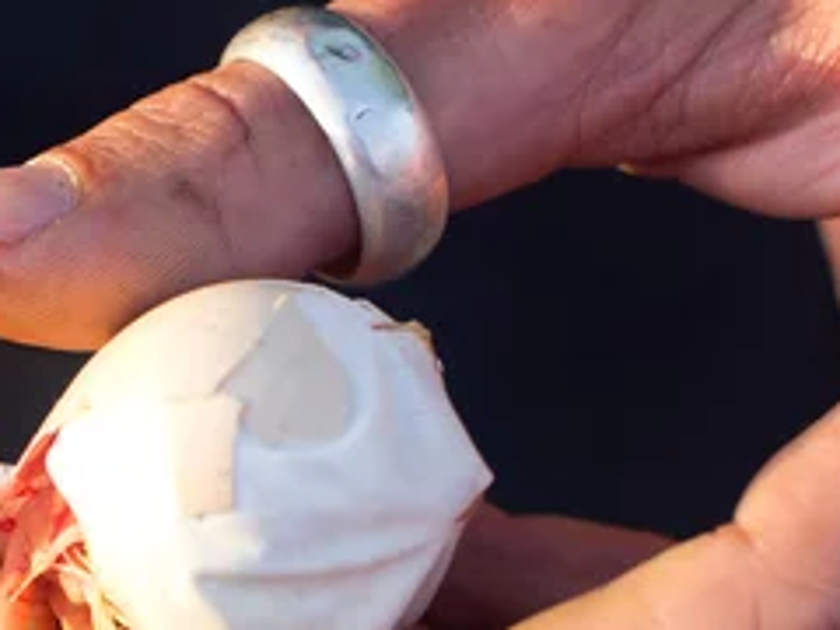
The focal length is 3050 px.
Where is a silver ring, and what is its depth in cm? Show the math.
Pixel: (358, 134)
Opposite edges: (295, 8), (425, 257)
Apparent span = sqrt((425 - 295)^2 + (257 - 8)^2) = 281 px
Physical span ≈ 2.5 cm
Depth = focal length * physical span / apparent span = 3050 * 2.5 / 281 = 27.1 cm
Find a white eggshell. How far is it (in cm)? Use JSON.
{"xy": [264, 488], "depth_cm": 24.5}
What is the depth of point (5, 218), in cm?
25.4
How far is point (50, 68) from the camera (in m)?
0.369
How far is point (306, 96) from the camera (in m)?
0.270
